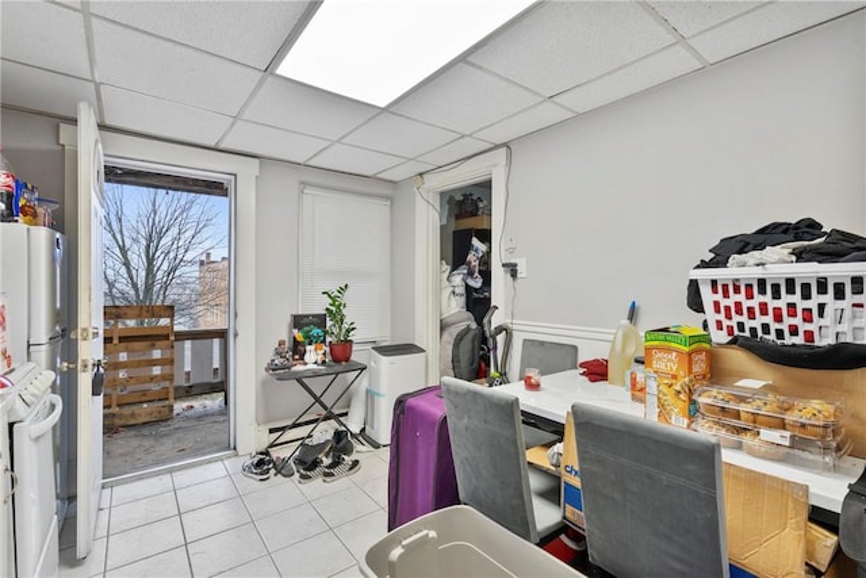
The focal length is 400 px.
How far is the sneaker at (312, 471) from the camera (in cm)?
284.4
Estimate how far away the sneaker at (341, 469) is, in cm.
293.0
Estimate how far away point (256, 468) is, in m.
2.90
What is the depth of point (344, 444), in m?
3.15
